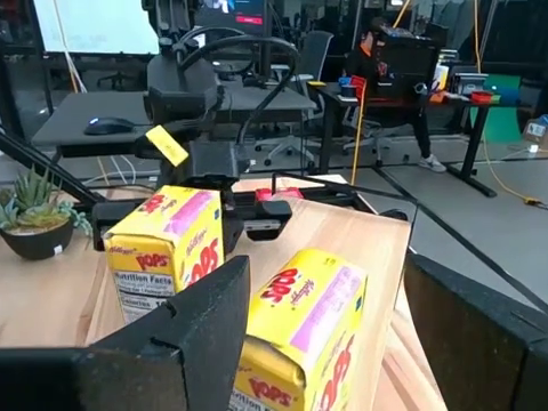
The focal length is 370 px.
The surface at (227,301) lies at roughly 80mm from the camera.
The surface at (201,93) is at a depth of 334mm.
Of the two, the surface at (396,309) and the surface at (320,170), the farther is the surface at (320,170).
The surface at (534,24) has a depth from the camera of 4049mm.
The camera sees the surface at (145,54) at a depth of 3296mm.
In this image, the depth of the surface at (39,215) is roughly 622mm.
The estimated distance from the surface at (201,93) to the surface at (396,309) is 413mm.
